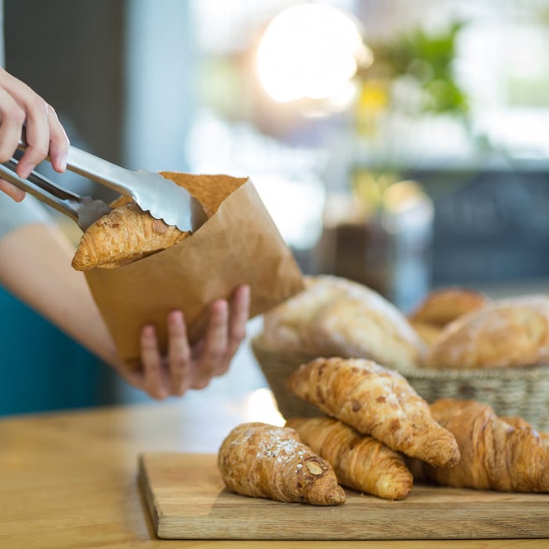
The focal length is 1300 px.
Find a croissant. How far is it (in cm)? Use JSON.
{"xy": [375, 407], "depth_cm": 88.9}
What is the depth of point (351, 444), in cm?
90.3
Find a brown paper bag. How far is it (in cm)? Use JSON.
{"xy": [198, 275], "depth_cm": 97.2}
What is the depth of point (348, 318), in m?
1.084
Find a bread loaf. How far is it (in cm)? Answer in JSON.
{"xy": [342, 324], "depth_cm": 107.7}
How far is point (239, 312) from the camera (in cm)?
103.3
